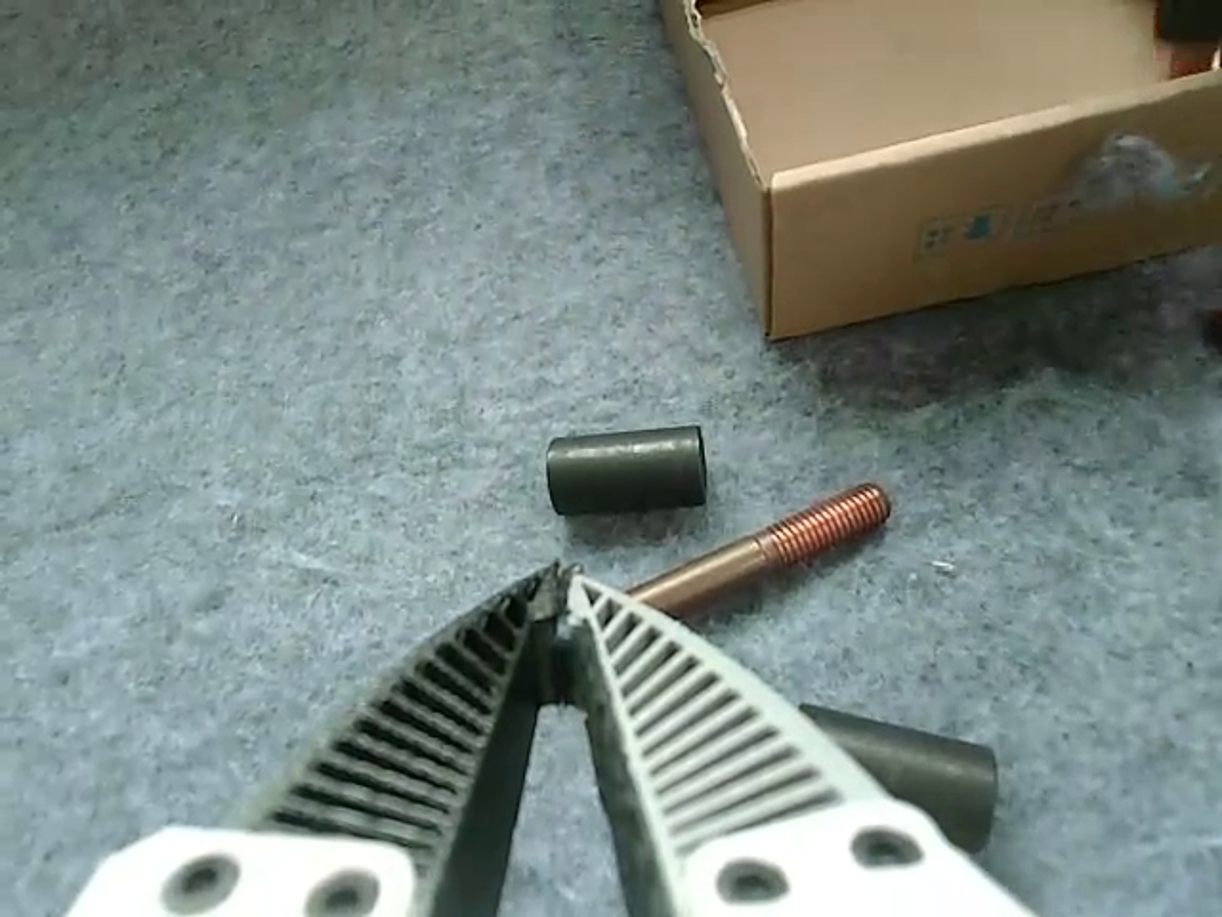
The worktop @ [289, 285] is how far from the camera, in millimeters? 253
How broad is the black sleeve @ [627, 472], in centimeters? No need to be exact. 2
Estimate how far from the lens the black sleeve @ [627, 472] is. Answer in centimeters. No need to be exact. 19
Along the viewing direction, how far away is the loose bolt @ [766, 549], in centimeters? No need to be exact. 18
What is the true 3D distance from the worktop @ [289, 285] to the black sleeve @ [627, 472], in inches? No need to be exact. 5
